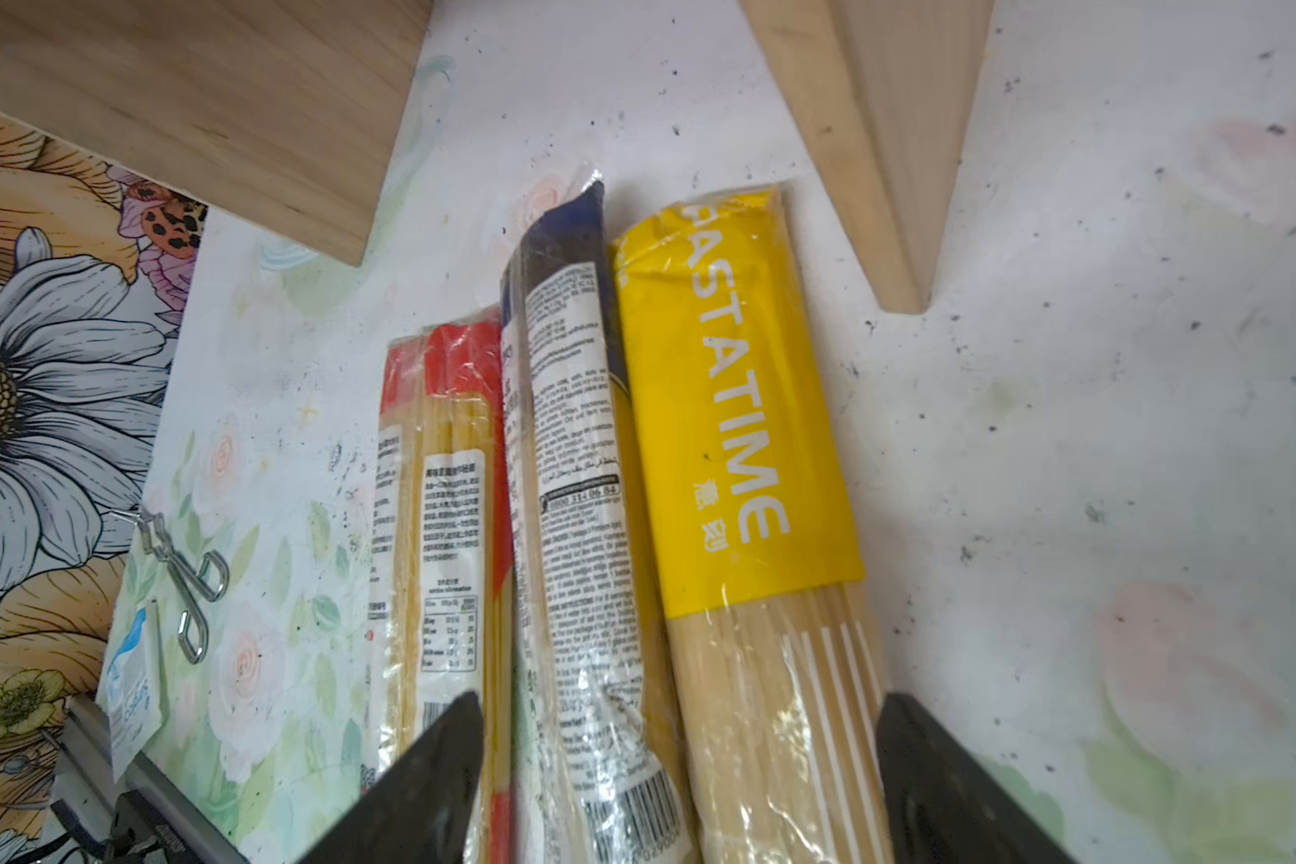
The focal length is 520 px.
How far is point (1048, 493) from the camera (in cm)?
15.3
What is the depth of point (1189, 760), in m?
0.129
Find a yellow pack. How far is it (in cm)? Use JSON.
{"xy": [750, 507], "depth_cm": 16.2}
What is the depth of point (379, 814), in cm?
6.6
